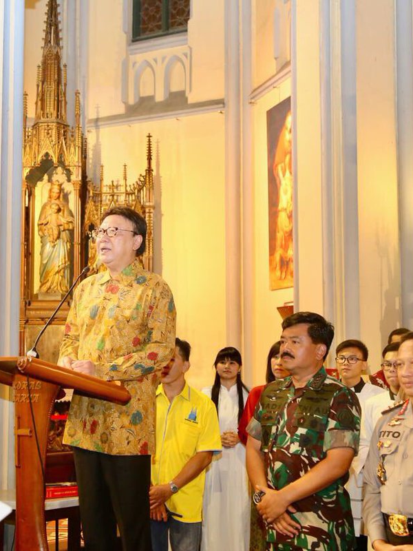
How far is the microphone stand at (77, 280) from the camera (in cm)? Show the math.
Edge pixels: (86, 265), (32, 357)
Real span ≈ 36.8 cm
Span in the image = sqrt((86 - 32)^2 + (357 - 265)^2) = 107 px
Focal length ≈ 870 px
Distance from the camera = focal length * real span / span in the image = 870 * 36.8 / 107 = 299.2 cm
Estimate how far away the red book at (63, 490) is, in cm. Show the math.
Edge pixels: (45, 492), (77, 489)
Real span ≈ 18.7 cm
Span in the image = sqrt((77 - 45)^2 + (492 - 489)^2) = 32 px
Distance from the camera = focal length * real span / span in the image = 870 * 18.7 / 32 = 508.4 cm
